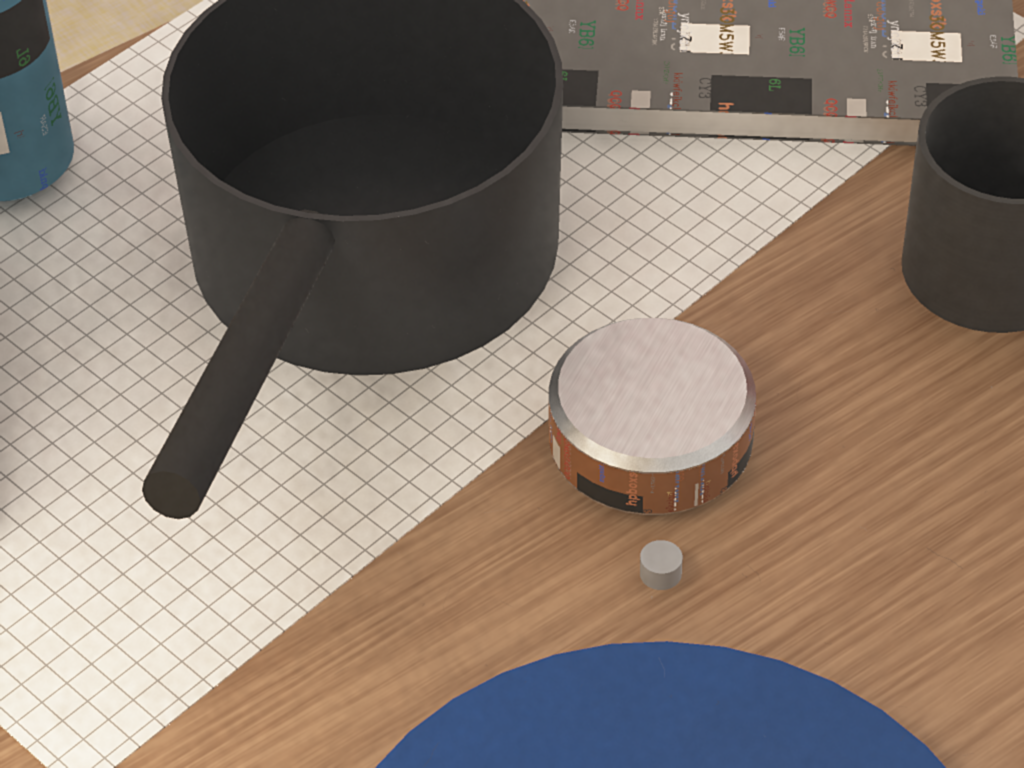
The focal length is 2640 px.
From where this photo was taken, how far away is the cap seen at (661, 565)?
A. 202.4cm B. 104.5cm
B
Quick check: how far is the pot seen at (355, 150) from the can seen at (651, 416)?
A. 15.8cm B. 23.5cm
B
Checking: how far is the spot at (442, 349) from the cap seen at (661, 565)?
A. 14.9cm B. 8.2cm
A
